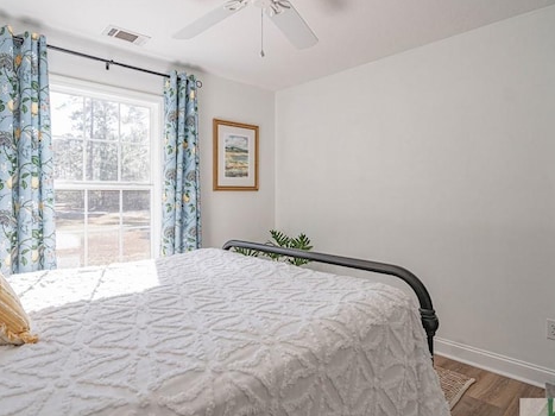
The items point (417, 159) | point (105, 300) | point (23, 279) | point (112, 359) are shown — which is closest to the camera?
point (112, 359)

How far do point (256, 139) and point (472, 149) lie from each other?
211cm

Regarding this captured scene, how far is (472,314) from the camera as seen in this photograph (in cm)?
263

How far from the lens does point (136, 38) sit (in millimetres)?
2584

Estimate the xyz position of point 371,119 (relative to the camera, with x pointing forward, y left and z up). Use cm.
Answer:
(316, -86, 82)

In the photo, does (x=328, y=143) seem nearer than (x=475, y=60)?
No

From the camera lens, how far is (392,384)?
1.28m

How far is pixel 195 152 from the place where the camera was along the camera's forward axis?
3156 millimetres

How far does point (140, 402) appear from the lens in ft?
2.44

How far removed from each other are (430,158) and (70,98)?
2.93 meters

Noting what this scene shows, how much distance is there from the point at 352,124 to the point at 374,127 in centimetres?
25

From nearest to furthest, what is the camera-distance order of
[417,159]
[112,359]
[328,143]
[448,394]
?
[112,359] → [448,394] → [417,159] → [328,143]

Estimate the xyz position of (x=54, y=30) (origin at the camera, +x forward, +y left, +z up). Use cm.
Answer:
(241, 165, 131)

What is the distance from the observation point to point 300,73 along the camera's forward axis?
3425 millimetres

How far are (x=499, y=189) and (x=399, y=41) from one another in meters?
1.35

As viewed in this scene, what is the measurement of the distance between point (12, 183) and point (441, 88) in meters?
3.20

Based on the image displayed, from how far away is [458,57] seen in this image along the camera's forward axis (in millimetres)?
2640

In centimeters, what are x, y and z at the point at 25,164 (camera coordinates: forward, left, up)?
(222, 170, 29)

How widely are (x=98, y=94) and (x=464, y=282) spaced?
10.6 feet

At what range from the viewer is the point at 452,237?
8.92 feet

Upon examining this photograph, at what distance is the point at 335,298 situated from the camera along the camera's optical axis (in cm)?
143

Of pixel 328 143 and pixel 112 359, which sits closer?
pixel 112 359

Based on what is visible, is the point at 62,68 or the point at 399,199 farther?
the point at 399,199
